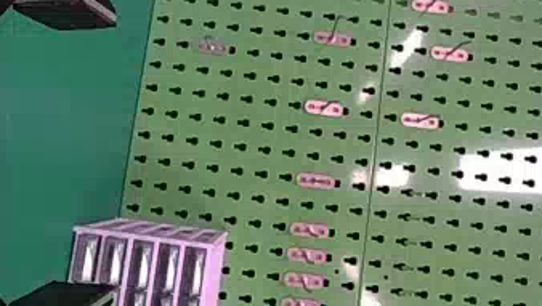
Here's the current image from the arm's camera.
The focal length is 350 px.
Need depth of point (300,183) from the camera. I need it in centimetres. Approx. 70.2 centimetres
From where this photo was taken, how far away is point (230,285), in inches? Approx. 27.2 inches
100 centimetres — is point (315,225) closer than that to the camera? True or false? True
